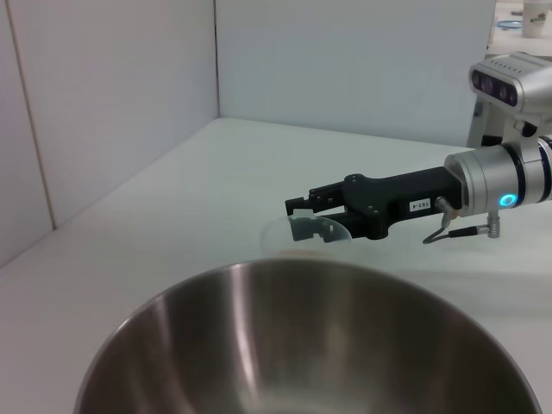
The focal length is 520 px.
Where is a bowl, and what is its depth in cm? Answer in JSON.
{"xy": [277, 335], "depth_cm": 36.1}
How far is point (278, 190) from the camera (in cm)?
64.3
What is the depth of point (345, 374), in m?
0.359
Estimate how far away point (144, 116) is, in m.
0.672
